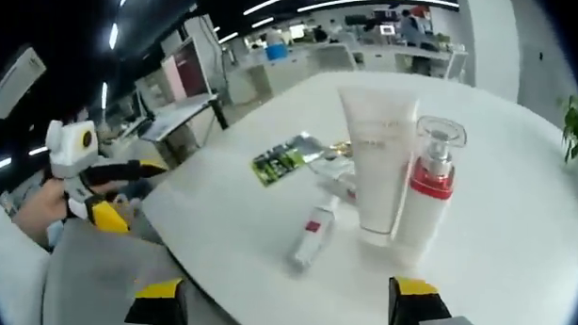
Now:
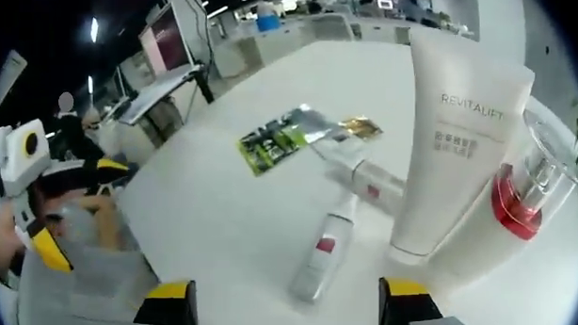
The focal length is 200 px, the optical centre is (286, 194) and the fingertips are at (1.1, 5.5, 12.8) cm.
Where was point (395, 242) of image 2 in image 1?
[363, 224]
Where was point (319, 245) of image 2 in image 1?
[307, 227]
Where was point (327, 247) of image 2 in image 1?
[312, 228]
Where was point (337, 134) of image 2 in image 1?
[328, 155]
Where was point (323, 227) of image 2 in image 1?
[311, 217]
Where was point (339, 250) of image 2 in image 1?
[322, 230]
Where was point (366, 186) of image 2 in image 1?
[346, 190]
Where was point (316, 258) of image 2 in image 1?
[306, 237]
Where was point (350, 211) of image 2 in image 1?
[331, 206]
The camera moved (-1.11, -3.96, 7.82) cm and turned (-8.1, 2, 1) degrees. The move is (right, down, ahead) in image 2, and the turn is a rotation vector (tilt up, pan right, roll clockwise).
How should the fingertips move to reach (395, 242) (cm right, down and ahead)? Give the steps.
In image 1: (363, 224)
Lens distortion: too large to triangulate
Depth ≈ 14.3 cm
Right of the camera ≈ 9.0 cm
Down from the camera ≈ 3.9 cm
From the fingertips = (right, down, depth) − fingertips = (9.0, 3.9, 14.3) − (1.1, 5.5, 12.8) = (7.9, -1.6, 1.5) cm
Between the fingers? no
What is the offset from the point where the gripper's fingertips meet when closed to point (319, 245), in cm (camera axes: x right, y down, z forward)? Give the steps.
In image 1: (307, 227)
Lens distortion: small
With the camera's turn undone = (307, 227) rotated by (8.1, -2, -1) degrees = (300, 198)
Parallax in y = 198 − 245 = -47 px
Pixels from centre = 198 − 194 = 4 px
Depth = (focal length × move down − pixels from centre × move ahead) ÷ parallax = (200 × (-3.96) − 4 × 7.82) ÷ (-47) = (-792 − 31.28) ÷ (-47) = -823.28 ÷ (-47) = 17.5 cm
Right of the camera ≈ 3.0 cm
Down from the camera ≈ 4.6 cm
From the fingertips = (right, down, depth) − fingertips = (3.0, 4.6, 17.5) − (1.1, 5.5, 12.8) = (1.9, -0.9, 4.7) cm
Between the fingers? no
